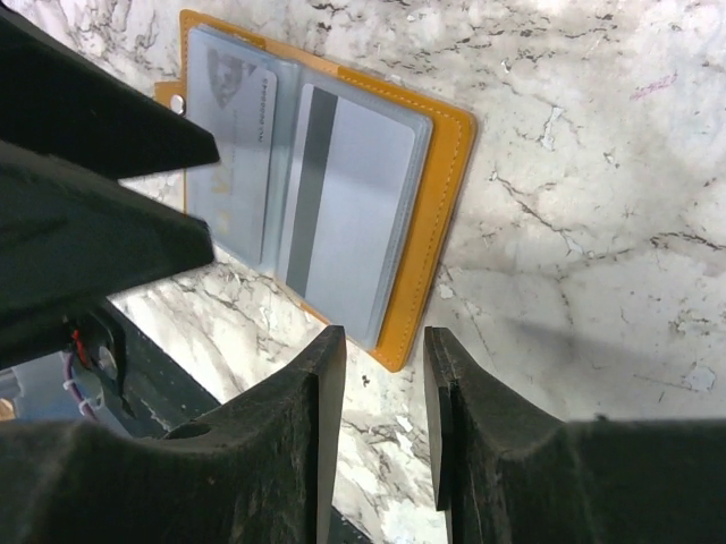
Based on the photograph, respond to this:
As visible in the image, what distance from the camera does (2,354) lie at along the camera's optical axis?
0.42 meters

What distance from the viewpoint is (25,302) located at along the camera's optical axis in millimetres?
133

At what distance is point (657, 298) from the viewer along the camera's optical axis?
0.13 metres

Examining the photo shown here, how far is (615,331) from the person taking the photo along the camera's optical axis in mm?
136

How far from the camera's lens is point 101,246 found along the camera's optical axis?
132 mm

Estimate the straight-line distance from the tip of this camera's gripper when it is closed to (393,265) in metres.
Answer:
0.03

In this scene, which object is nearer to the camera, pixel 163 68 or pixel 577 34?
pixel 577 34

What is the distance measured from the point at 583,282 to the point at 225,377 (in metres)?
0.23

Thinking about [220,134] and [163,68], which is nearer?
[220,134]

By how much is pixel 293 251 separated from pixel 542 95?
0.383 ft

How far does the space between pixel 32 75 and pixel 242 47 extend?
7.1 cm

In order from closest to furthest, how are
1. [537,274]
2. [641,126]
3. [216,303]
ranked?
[641,126], [537,274], [216,303]

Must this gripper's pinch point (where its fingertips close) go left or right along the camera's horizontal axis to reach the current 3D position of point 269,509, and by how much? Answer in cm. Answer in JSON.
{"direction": "left", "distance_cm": 1.9}

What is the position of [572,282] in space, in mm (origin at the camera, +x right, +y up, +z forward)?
(63, -3, 142)

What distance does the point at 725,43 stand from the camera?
0.336ft

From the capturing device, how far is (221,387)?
31.7cm

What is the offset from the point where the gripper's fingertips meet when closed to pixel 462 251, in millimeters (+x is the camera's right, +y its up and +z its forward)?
(27, 27, 17)

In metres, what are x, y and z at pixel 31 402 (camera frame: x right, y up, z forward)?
(-0.462, -0.184, 0.727)

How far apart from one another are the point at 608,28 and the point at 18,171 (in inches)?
5.68

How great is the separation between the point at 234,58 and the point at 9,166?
0.11 m

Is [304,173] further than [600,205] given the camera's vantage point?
Yes

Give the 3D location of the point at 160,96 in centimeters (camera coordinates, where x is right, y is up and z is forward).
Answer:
(-10.3, 9.0, 26.2)

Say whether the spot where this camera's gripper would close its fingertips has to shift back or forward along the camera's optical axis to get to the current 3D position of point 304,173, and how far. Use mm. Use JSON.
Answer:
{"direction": "forward", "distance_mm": 43}

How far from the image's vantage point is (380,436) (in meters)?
0.22

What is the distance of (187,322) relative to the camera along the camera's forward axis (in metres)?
0.32

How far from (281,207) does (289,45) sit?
6.3cm

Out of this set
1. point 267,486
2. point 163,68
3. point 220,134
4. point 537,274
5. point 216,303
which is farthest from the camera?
point 216,303
